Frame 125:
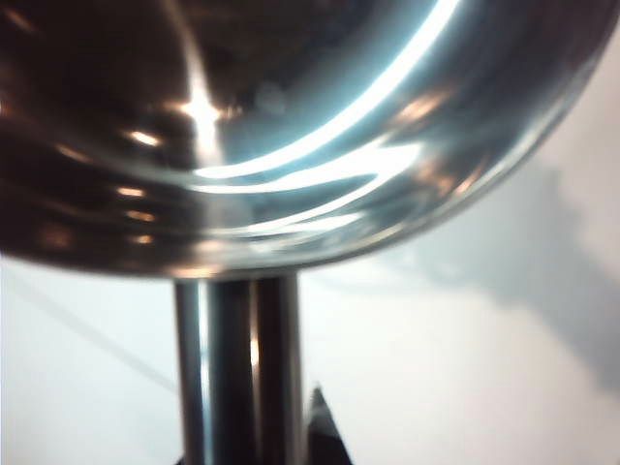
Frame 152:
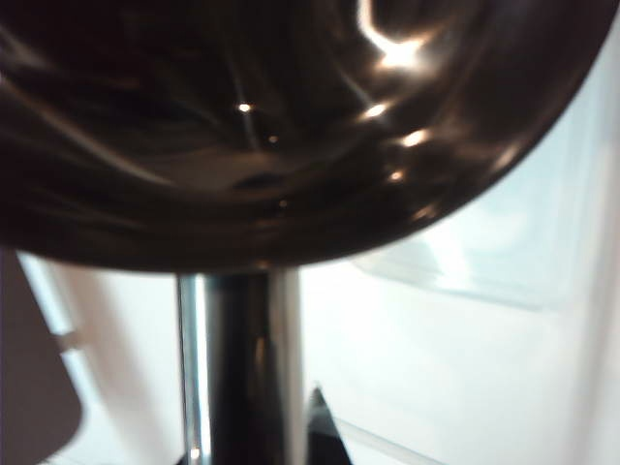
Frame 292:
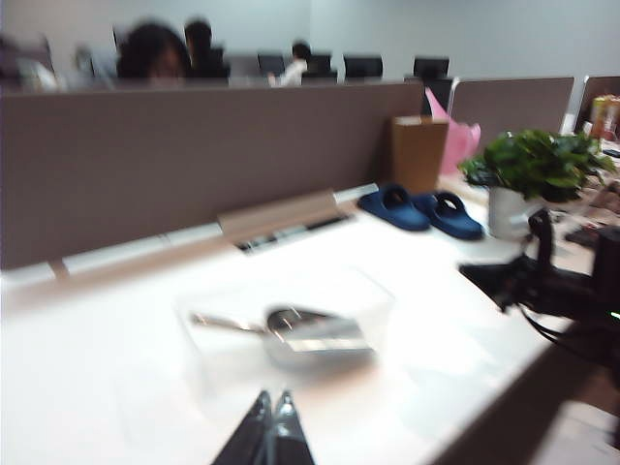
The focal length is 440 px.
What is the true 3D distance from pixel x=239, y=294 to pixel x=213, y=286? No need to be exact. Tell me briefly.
~6 in
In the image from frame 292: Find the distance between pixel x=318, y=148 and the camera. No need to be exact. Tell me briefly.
About 44 in.
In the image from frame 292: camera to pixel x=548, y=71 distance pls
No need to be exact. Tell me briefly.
Roughly 130 in.
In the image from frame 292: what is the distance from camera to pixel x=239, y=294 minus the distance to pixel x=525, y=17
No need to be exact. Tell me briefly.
-104 in.
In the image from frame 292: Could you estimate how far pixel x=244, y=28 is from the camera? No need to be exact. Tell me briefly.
About 173 in from the camera.
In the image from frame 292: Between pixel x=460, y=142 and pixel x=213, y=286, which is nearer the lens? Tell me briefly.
That would be pixel x=213, y=286.
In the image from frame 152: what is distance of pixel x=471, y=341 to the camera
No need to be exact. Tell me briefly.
9 in or so.
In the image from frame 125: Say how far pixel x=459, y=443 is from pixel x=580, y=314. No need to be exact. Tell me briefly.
5 in or so.
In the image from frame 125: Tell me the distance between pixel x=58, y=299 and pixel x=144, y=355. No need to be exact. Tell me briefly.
Just about 4 in.
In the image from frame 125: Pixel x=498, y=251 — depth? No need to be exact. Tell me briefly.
It's about 12 in away.
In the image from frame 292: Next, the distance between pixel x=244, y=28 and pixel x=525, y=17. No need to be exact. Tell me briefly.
Around 101 in, point to point.
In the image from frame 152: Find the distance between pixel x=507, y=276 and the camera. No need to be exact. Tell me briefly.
8 in or so.
